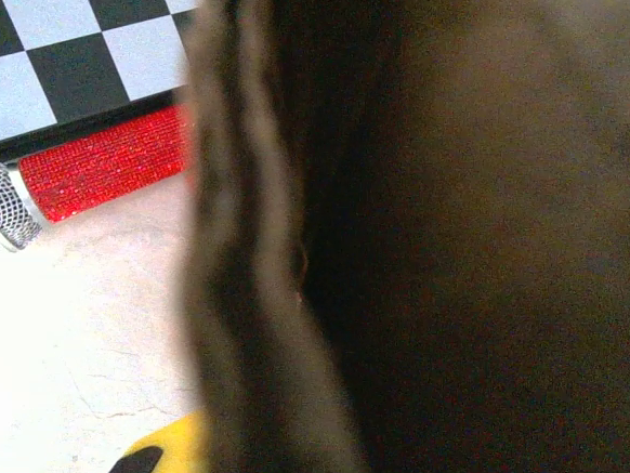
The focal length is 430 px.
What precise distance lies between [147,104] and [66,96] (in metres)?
0.041

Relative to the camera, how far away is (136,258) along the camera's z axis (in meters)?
0.273

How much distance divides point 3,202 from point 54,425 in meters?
0.145

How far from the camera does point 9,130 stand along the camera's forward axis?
214 millimetres

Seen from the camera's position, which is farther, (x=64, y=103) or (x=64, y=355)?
(x=64, y=355)

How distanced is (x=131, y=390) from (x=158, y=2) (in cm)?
23.9

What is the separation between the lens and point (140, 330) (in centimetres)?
27.4

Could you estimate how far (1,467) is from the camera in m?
0.249

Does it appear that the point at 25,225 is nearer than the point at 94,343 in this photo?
Yes

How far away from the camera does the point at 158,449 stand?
0.200 feet

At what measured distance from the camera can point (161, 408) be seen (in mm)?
279

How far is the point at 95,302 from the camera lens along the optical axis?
0.870 ft

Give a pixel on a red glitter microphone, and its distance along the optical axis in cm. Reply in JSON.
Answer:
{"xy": [95, 175], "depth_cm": 22.9}

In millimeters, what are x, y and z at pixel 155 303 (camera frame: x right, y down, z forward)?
(-106, 44, 277)

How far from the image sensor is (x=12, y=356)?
250mm

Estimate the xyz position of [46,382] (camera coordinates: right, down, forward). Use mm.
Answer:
(-168, 91, 256)

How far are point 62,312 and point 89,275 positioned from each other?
0.091 ft

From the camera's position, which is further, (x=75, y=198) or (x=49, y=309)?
(x=49, y=309)
